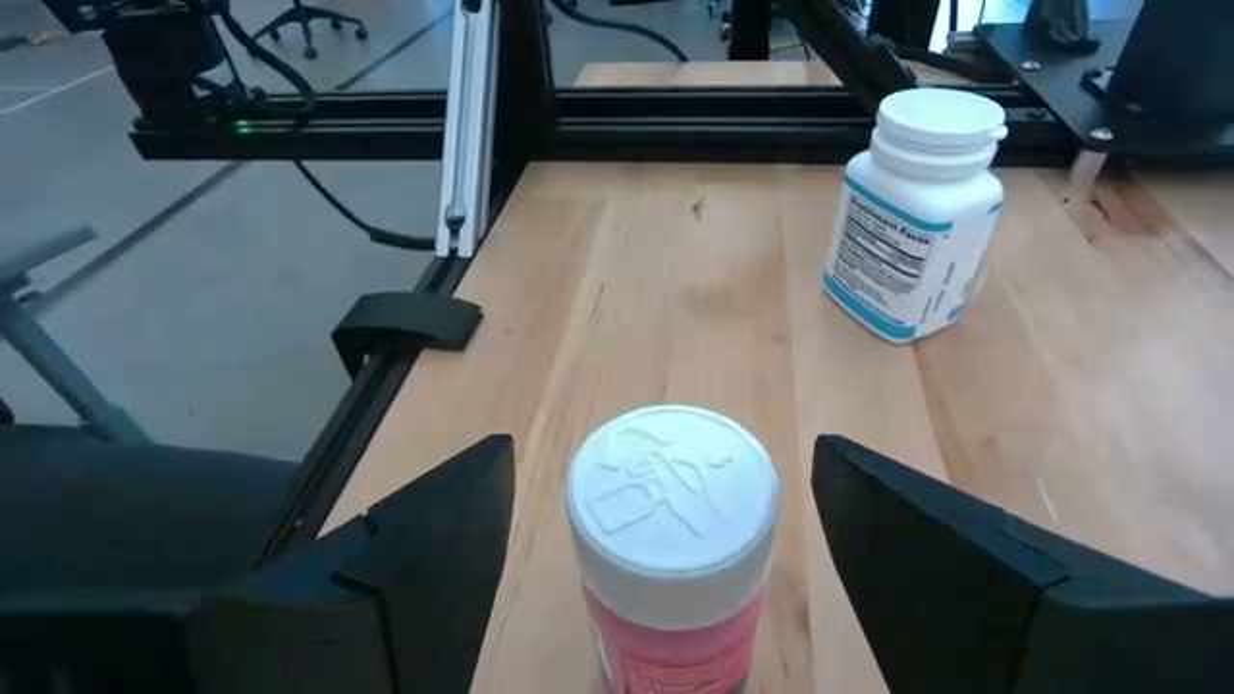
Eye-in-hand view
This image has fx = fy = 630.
<question>Which would survive longer if the image were gradually cropped from the left: the white cap at column 675, row 480 or the white-capped medicine bottle at column 922, row 189?</question>
<answer>the white-capped medicine bottle</answer>
<question>To separate the white-capped medicine bottle at column 922, row 189 from the white cap at column 675, row 480 by inserting the gripper between them, on which side of the white-capped medicine bottle at column 922, row 189 does it enter in the image, left or right?</question>
<answer>left</answer>
<question>Would a line sliding down from the top of the photo reach the white-capped medicine bottle at column 922, row 189 before the white cap at column 675, row 480?</question>
<answer>yes</answer>
